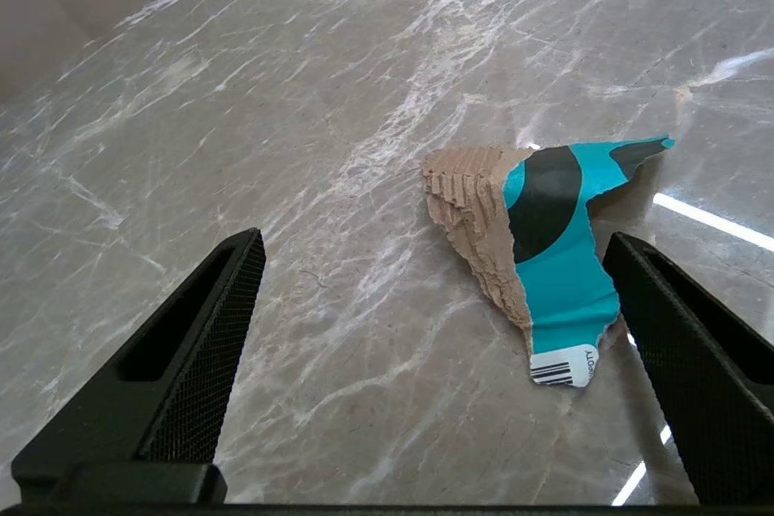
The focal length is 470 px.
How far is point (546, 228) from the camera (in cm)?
12.0
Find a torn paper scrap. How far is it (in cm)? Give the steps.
Location: (509, 196)
Endpoints: (547, 148), (562, 382)
Span in the image = √((562 − 547)² + (382 − 148)²) = 234 px
Actual span ≈ 6.2 cm
Distance from the camera = focal length × actual span ÷ span in the image = 470 × 6.2 ÷ 234 = 12.5 cm
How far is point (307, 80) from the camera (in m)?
0.245
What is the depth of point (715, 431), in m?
0.078
